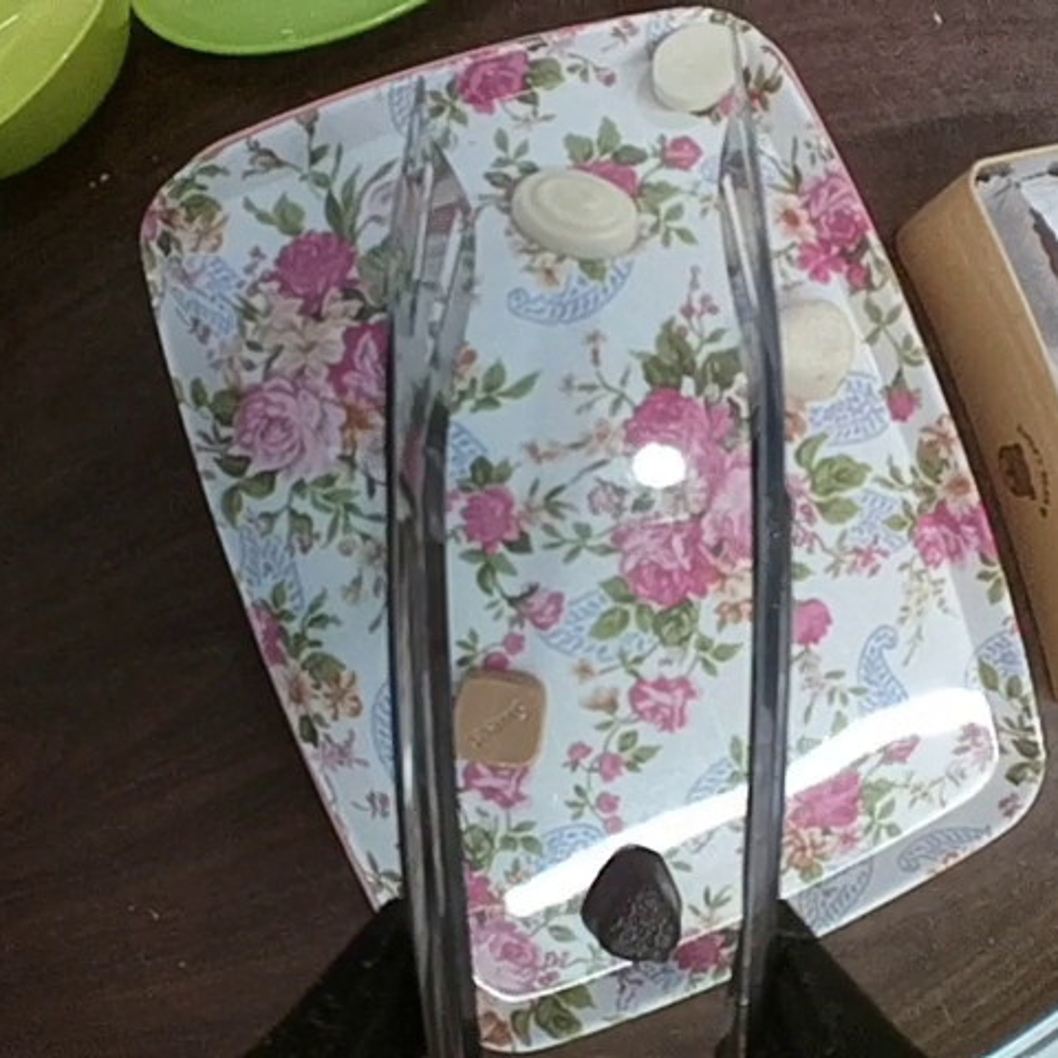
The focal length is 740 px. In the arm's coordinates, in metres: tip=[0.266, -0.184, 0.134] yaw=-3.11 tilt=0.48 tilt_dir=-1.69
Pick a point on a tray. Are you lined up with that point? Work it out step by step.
Tray: at (598, 583)
Going straight down, the gripper lands at: (553, 752)
Gap right in the image ≈ 0.013 m
Gap up in the image ≈ 0.050 m
Image right, in the arm's axes = (cos(yaw), sin(yaw)) = (cos(-3.11), sin(-3.11)) = (-1.000, -0.032)
Image up, in the arm's axes = (-sin(yaw), cos(yaw)) = (0.032, -1.000)
Move = gap right × image right + gap up × image up = 0.013 × (-1.000, -0.032) + 0.050 × (0.032, -1.000) = (-0.011, -0.050) m
Target = tip + move = (0.266, -0.184) + (-0.011, -0.050) = (0.255, -0.234) m
Distance to move = √((-0.011)² + (-0.050)²) = 0.051 m
Lined up (within 0.02 m)? 0.051 ≥ 0.02, so no
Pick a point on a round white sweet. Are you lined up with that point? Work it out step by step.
Round white sweet: at (569, 210)
Going straight down, the gripper lands at: (553, 752)
Gap right in the image ≈ 0.003 m
Gap up in the image ≈ 0.156 m
Image right, in the arm's axes = (cos(yaw), sin(yaw)) = (cos(-3.11), sin(-3.11)) = (-1.000, -0.032)
Image up, in the arm's axes = (-sin(yaw), cos(yaw)) = (0.032, -1.000)
Move = gap right × image right + gap up × image up = 0.003 × (-1.000, -0.032) + 0.156 × (0.032, -1.000) = (0.002, -0.156) m
Target = tip + move = (0.266, -0.184) + (0.002, -0.156) = (0.268, -0.340) m
Distance to move = √(0.002² + (-0.156)²) = 0.156 m
Lined up (within 0.02 m)? 0.156 ≥ 0.02, so no
